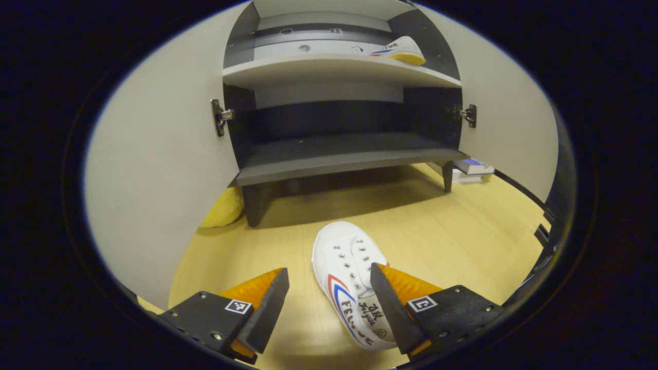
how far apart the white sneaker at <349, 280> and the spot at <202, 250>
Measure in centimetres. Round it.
26 centimetres.

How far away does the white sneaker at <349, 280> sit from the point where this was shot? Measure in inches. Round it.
6 inches.

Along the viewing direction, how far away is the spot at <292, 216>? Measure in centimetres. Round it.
29 centimetres.

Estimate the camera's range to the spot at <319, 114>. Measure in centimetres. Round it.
42 centimetres.

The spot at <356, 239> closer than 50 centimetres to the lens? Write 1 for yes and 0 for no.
1

